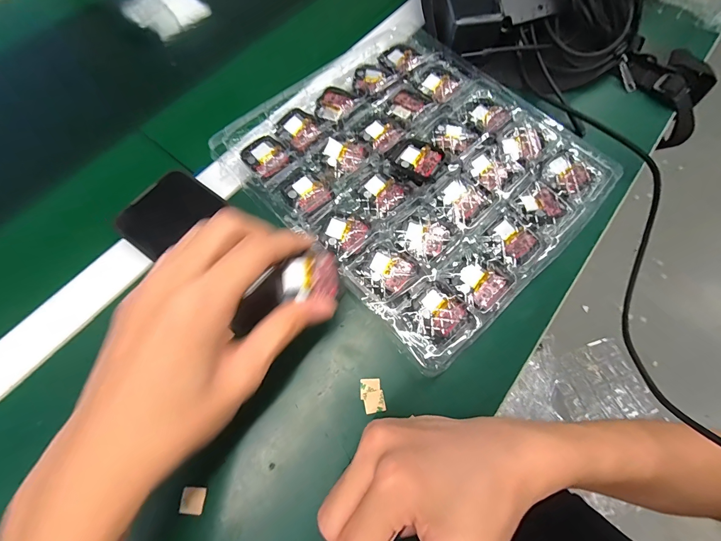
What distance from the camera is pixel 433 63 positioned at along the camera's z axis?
354mm

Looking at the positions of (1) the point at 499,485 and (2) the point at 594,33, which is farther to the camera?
(2) the point at 594,33

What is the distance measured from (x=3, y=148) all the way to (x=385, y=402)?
104.8 cm

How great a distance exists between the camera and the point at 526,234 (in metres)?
0.286

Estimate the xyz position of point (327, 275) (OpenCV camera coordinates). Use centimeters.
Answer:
(-2.2, 0.4, 22.2)

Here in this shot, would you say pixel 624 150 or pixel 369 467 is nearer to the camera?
pixel 369 467

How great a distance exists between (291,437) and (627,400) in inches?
41.49

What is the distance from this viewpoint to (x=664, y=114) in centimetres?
36.8

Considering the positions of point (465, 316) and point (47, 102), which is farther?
point (47, 102)

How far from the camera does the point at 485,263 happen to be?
275mm

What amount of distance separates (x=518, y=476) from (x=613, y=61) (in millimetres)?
444

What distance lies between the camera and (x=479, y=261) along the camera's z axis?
0.278 m

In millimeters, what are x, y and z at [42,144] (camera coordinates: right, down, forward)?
(-792, -315, 813)

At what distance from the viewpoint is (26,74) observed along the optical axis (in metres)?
0.754

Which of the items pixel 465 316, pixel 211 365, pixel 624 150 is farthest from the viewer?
pixel 624 150

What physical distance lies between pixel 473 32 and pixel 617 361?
1.009m

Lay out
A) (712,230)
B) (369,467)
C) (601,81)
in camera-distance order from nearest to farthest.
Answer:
(369,467)
(601,81)
(712,230)

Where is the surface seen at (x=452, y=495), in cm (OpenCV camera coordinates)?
(4.7, 11.5, 16.7)

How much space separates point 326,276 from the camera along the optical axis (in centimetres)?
22.2

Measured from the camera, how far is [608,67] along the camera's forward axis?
0.372 m

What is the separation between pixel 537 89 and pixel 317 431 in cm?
40.6

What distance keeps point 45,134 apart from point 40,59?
16.6 centimetres

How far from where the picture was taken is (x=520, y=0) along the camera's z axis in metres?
0.341
